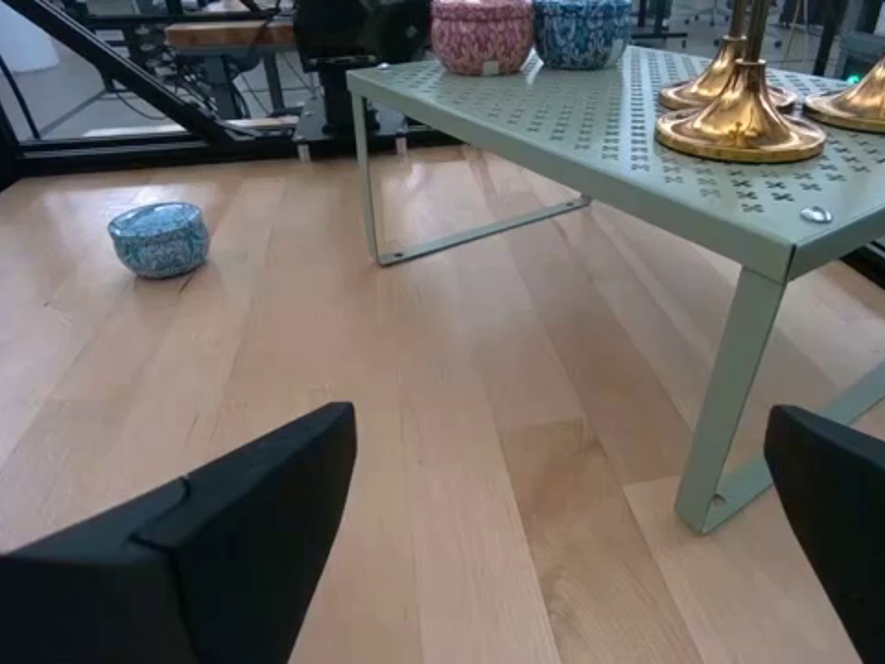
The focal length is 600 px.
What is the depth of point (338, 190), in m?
0.585
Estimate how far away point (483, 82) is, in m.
0.352
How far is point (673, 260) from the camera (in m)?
0.454
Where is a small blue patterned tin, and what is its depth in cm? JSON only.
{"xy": [159, 231], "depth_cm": 41.6}
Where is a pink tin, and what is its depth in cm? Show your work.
Pixel: (483, 37)
Edges: (432, 37), (531, 37)
Size in pixels = 531 - 432 = 99 px
Real size ≈ 6.0 cm
Distance from the camera = focal length * real size / size in pixels = 600 * 6.0 / 99 = 36.4 cm
